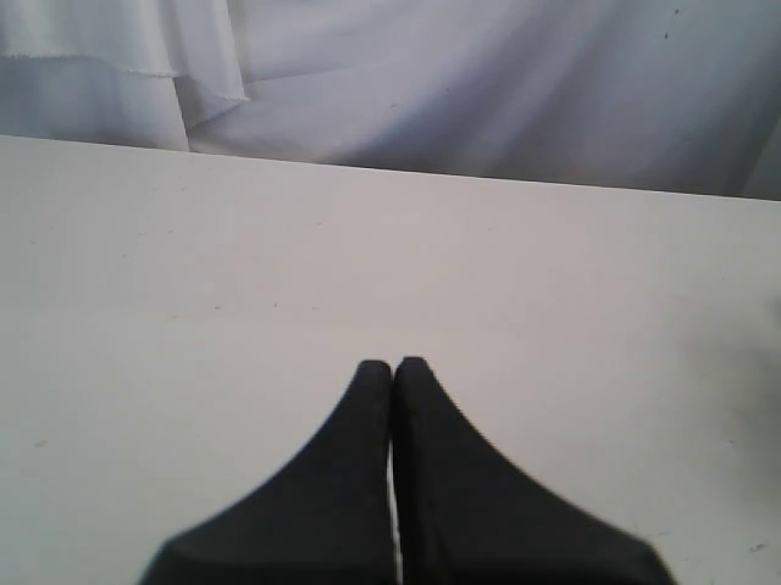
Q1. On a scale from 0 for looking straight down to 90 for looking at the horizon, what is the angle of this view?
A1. 55°

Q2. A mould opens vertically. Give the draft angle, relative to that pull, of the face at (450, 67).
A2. 3°

